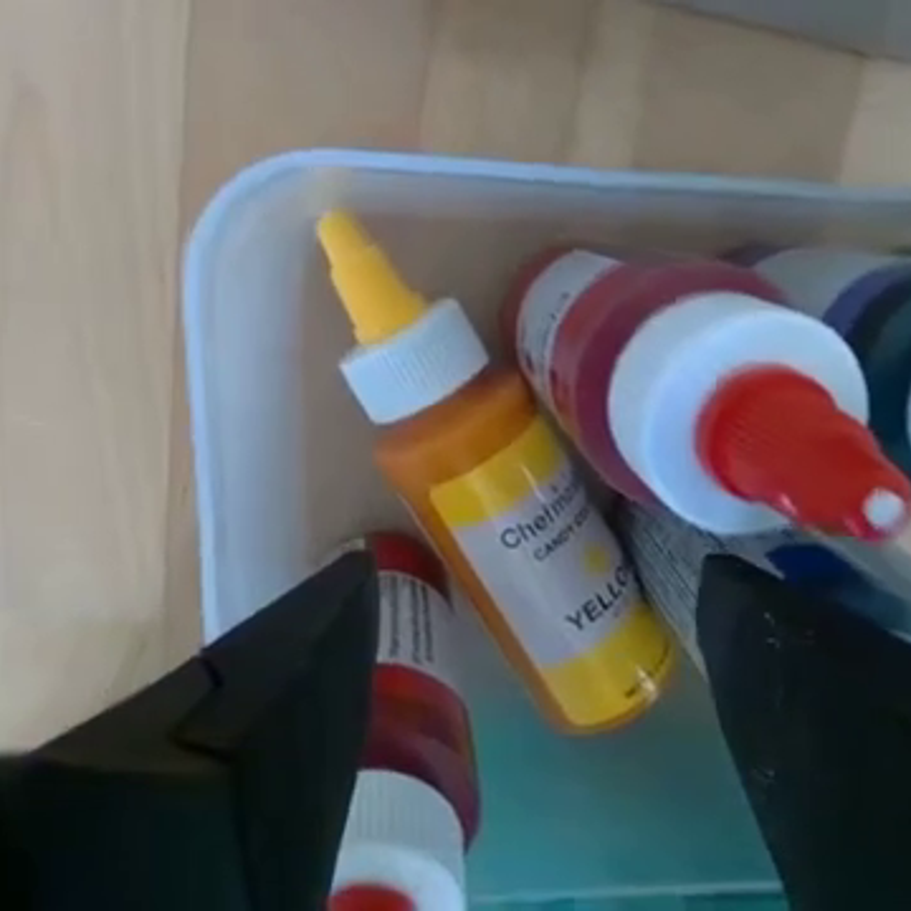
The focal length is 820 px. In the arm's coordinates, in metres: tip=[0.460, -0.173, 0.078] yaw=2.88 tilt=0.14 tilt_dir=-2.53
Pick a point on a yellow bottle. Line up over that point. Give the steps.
Yellow bottle: pixel (512, 547)
Where the gripper would land: (501, 480)
Gap right in the image ≈ 0.003 m
Gap up in the image ≈ -0.014 m
Image right, in the arm's axes = (cos(yaw), sin(yaw)) = (cos(2.88), sin(2.88)) = (-0.966, 0.259)
Image up, in the arm's axes = (-sin(yaw), cos(yaw)) = (-0.259, -0.966)
Move = gap right × image right + gap up × image up = 0.003 × (-0.966, 0.259) + (-0.014) × (-0.259, -0.966) = (0.001, 0.014) m
New position = tip + move = (0.460, -0.173) + (0.001, 0.014) = (0.461, -0.159) m
Length of the move = √(0.001² + 0.014²) = 0.014 m
Lined up already (within 0.02 m)? 0.014 < 0.02, so yes
